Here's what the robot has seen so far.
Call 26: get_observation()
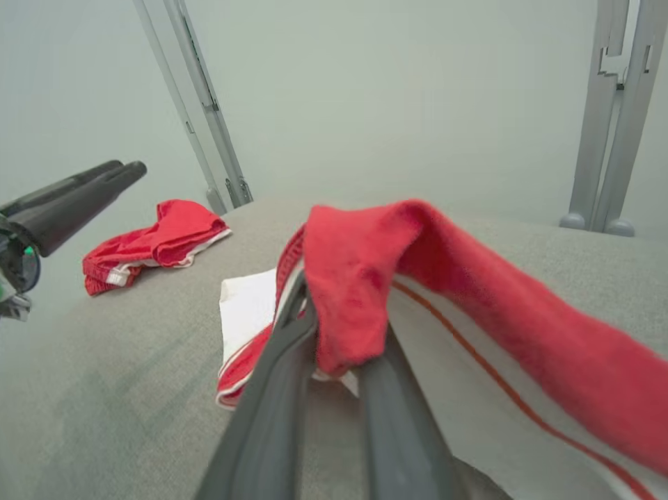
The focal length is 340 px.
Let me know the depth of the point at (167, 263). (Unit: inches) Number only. 17
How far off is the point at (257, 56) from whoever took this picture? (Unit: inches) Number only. 34
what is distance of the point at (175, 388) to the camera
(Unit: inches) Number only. 11
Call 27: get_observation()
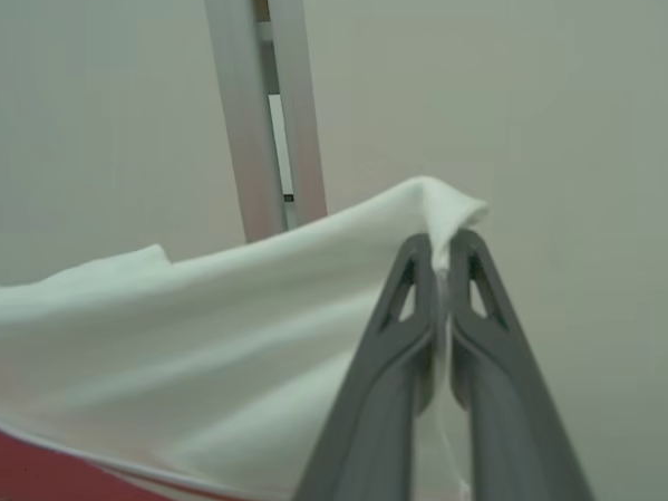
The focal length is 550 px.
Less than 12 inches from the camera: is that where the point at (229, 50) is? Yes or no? no
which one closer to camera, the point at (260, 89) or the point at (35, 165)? point at (260, 89)
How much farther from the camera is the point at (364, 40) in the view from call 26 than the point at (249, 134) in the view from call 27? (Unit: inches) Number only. 7
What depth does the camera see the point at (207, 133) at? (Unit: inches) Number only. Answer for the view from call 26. 43
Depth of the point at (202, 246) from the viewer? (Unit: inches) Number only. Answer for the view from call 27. 21
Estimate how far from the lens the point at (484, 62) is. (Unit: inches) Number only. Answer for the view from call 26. 23
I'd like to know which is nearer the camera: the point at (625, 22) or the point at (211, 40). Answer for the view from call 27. point at (625, 22)
